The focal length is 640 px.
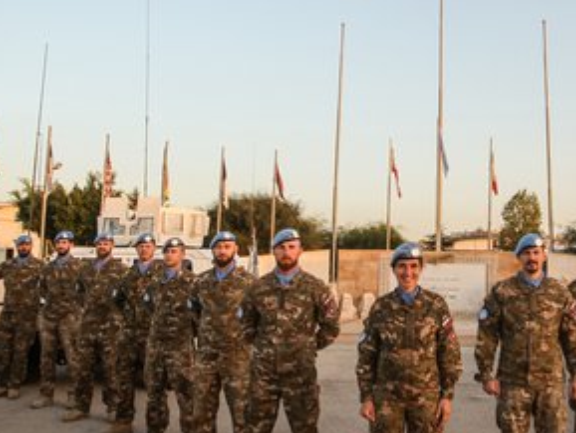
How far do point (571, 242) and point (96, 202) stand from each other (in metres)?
30.4

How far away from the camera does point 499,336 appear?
4409mm

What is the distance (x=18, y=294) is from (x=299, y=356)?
5740 mm

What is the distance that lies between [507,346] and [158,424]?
3545 mm

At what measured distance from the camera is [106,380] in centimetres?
748

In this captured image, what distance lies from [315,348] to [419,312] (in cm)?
97

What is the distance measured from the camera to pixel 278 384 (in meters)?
4.59

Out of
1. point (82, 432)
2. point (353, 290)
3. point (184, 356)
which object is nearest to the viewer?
point (184, 356)

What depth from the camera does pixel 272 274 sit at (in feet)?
15.8

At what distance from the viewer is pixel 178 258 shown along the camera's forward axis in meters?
6.88

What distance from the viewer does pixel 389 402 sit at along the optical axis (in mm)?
3895

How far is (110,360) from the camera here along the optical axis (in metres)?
7.53

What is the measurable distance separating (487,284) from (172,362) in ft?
43.5

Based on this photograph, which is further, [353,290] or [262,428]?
[353,290]

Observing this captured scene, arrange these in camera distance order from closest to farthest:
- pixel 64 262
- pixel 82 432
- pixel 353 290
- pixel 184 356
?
1. pixel 184 356
2. pixel 82 432
3. pixel 64 262
4. pixel 353 290

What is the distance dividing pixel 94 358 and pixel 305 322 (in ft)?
13.1

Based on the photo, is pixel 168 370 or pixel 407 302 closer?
pixel 407 302

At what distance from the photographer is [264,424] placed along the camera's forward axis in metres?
4.58

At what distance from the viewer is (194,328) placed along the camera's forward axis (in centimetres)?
610

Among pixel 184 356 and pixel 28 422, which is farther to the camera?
pixel 28 422

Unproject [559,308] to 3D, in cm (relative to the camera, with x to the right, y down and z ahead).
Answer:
(190, 65, 425)

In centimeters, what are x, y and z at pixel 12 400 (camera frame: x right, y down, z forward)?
(-352, 242, 911)

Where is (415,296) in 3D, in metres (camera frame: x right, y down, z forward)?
(0.84, 0.53, 4.10)
